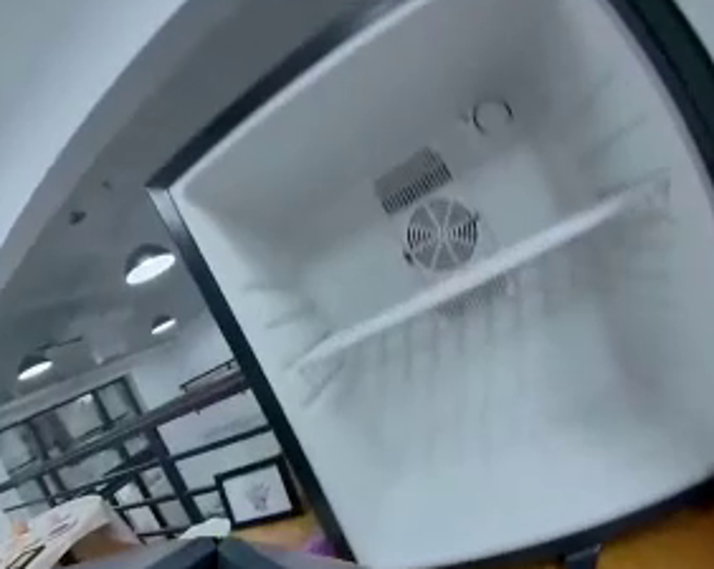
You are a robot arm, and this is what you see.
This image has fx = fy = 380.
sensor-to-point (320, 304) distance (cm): 51.4
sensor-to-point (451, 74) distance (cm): 40.4
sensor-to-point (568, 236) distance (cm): 31.0
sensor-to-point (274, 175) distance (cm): 40.2
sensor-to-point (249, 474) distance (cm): 61.2
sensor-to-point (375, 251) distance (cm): 50.7
